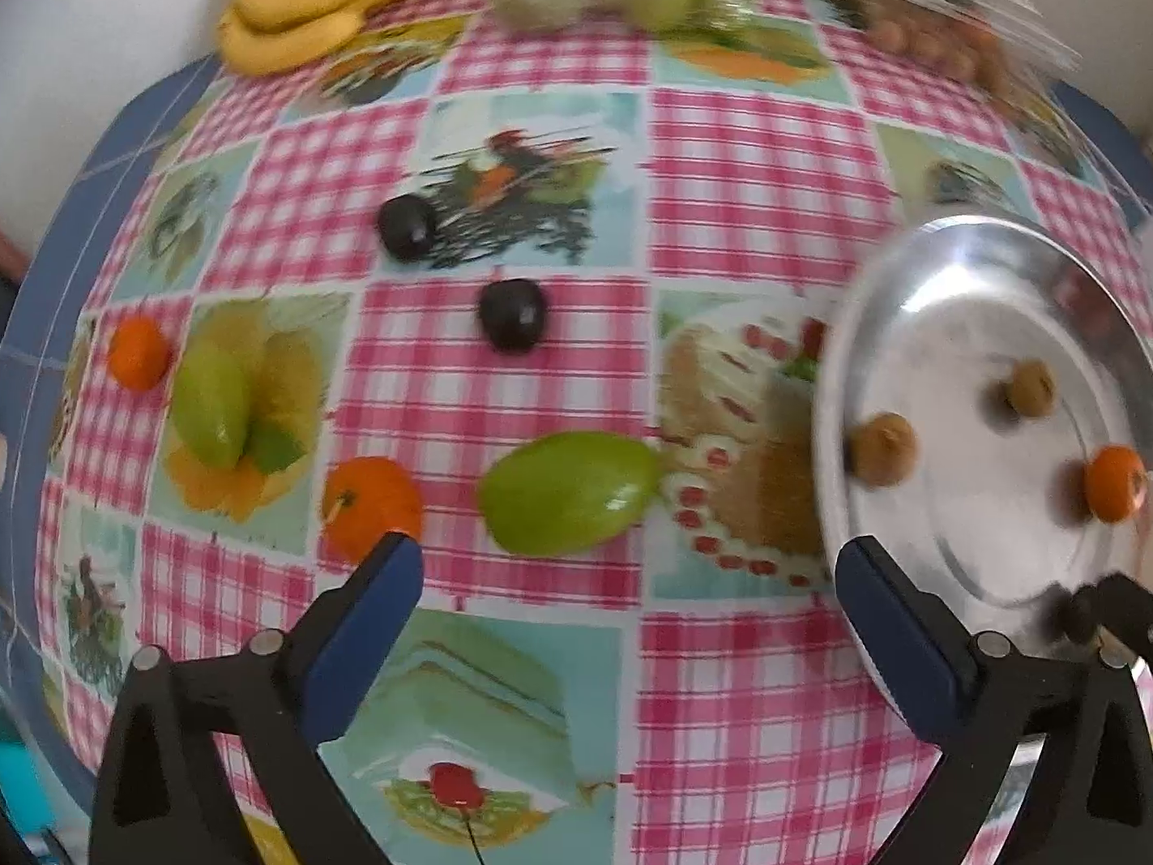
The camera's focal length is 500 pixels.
Horizontally, relative to the loose mandarin, is the green mango left or right in the picture?
right
If the fingers spread to 9 centimetres, is the green mango narrow enough for them?
yes
